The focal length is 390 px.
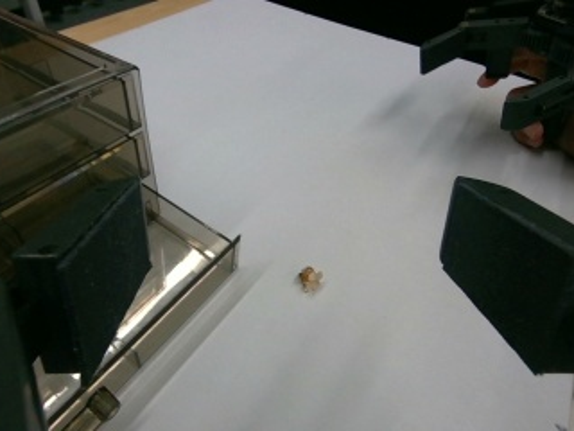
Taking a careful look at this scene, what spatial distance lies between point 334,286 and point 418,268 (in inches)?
2.34

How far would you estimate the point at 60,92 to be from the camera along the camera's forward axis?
6.37 inches

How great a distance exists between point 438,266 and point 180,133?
22.9cm

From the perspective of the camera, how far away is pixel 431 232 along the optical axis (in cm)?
28.0

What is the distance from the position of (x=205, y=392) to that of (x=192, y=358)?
0.019 m

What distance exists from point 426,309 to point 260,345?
101 mm

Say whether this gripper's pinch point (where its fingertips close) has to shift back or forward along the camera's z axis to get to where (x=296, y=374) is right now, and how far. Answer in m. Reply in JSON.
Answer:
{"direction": "forward", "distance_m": 0.086}

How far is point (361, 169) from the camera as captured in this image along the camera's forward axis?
323 mm

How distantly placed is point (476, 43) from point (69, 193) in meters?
0.320

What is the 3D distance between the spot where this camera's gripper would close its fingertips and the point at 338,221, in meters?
0.169

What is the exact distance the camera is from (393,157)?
0.341 metres

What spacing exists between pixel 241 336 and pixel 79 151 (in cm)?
12.4

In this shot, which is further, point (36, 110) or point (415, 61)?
point (415, 61)

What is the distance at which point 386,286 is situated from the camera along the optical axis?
0.243 m

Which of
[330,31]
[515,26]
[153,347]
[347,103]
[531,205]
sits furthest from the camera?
[330,31]

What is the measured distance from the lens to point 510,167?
0.347 metres

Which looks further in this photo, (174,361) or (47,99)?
(174,361)

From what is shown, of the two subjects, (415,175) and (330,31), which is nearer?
(415,175)

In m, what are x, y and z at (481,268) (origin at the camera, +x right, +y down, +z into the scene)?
(0.046, 0.012, 0.094)

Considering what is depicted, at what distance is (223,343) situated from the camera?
0.205m

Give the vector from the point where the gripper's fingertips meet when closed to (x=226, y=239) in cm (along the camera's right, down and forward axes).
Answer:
(-3.8, 1.1, 10.4)

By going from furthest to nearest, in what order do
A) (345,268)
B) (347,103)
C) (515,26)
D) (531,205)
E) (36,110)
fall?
(347,103) > (515,26) > (345,268) > (36,110) > (531,205)

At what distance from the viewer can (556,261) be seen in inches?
2.93

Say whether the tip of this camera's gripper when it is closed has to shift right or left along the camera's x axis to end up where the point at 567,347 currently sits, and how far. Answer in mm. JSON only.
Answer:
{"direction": "right", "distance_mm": 50}

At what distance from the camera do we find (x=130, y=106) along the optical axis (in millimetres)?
193

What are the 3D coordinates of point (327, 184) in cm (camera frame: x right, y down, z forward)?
(3.1, -2.4, 30.6)

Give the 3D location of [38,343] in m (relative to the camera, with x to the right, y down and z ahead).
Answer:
(-0.046, 0.024, 0.069)
